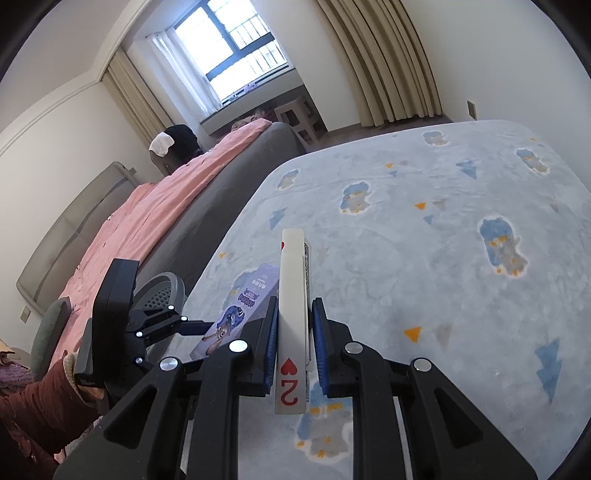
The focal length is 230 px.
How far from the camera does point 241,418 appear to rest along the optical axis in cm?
17.6

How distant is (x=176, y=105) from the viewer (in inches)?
80.07

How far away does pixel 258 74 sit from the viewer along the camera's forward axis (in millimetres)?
2246

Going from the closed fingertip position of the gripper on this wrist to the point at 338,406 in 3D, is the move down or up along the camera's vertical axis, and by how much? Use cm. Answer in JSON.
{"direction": "down", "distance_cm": 9.7}

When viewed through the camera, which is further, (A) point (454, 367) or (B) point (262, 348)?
(A) point (454, 367)

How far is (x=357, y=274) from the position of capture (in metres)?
0.245

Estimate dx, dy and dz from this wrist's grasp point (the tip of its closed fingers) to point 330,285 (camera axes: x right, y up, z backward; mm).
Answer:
(38, -6, -123)

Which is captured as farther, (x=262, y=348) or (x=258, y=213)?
(x=258, y=213)

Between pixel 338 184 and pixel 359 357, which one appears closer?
pixel 359 357

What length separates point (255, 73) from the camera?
7.350 ft

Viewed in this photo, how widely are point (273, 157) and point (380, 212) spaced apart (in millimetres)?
802

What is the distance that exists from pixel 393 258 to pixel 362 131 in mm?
1825

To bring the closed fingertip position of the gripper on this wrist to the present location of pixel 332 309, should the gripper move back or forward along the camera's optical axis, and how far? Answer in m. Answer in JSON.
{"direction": "forward", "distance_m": 0.099}

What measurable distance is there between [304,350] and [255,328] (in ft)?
0.084

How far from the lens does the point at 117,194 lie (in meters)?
1.867

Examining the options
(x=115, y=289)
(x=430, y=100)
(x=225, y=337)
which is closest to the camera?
(x=115, y=289)

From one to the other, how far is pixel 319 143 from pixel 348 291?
192.1cm

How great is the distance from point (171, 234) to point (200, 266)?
0.432 ft

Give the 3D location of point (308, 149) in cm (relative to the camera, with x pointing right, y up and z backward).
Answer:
(7.0, 53.6, -116.4)

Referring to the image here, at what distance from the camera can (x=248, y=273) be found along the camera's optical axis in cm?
33.6

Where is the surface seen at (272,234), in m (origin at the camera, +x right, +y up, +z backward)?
(-0.041, 0.021, -0.380)

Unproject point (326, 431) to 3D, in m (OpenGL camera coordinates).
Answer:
(0.025, -0.153, -0.140)

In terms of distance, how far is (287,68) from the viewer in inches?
68.70

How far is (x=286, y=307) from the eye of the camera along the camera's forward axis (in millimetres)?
113

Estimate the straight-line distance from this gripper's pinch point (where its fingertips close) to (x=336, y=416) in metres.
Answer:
0.111

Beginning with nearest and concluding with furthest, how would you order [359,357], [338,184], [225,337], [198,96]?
[359,357] < [225,337] < [338,184] < [198,96]

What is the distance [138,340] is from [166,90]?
2.931 meters
